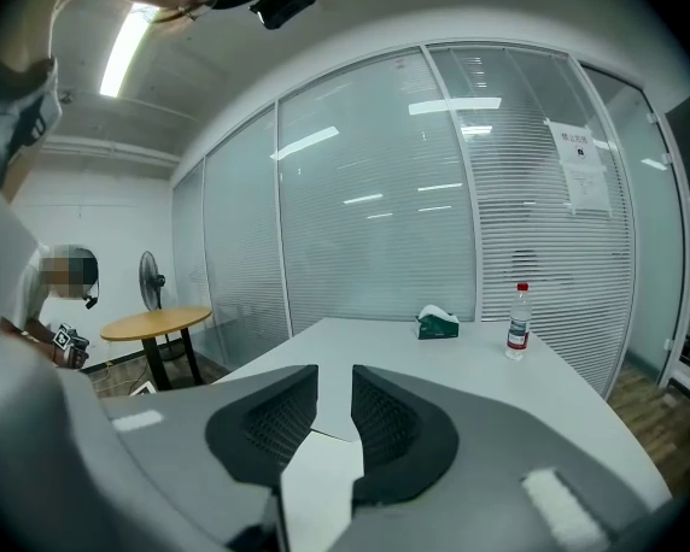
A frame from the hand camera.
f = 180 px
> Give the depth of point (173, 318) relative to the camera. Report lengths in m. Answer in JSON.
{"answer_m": 1.114}
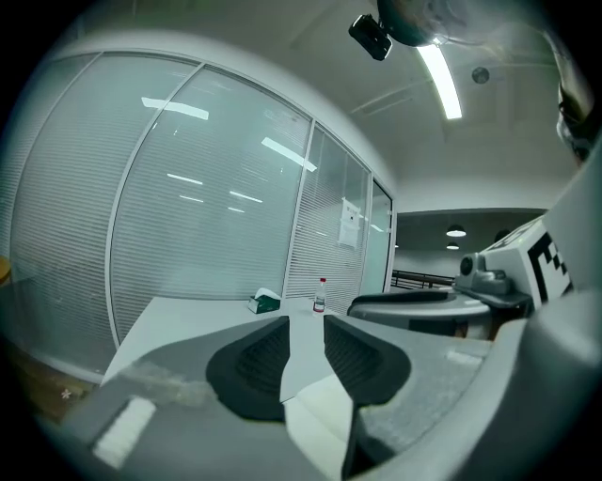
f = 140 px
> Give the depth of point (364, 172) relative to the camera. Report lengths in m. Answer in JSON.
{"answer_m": 1.658}
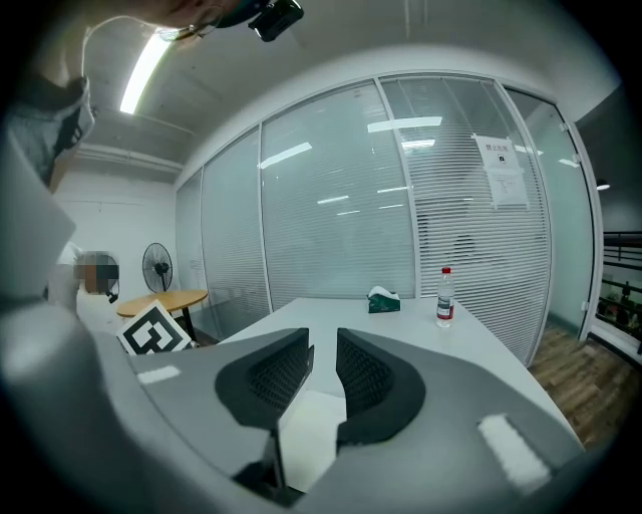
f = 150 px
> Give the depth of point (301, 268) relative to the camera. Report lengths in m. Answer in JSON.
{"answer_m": 1.062}
